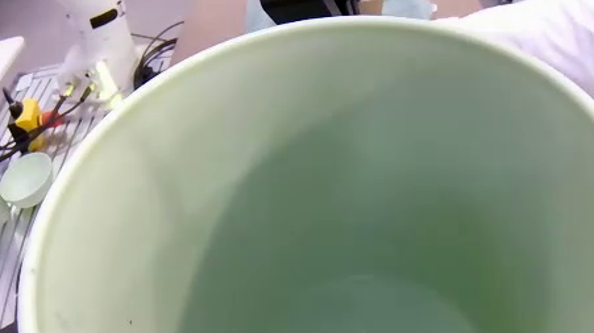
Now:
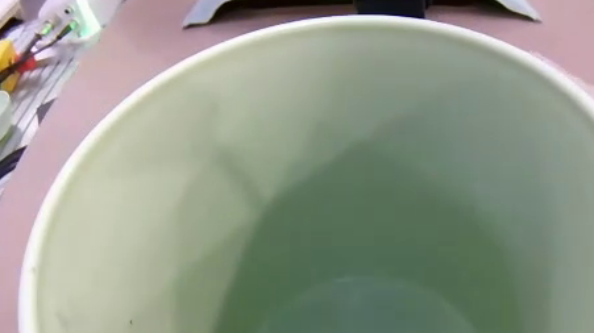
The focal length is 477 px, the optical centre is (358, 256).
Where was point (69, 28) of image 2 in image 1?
[89, 90]
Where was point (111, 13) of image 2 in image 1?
[126, 77]
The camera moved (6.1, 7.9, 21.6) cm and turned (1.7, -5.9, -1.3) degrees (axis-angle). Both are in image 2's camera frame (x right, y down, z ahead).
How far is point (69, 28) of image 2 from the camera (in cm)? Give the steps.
In image 1: (89, 90)
Lens distortion: too large to triangulate
Estimated depth ≈ 66.4 cm
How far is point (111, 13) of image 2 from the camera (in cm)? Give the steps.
In image 1: (126, 77)
Lens distortion: too large to triangulate
Estimated depth ≈ 69.1 cm
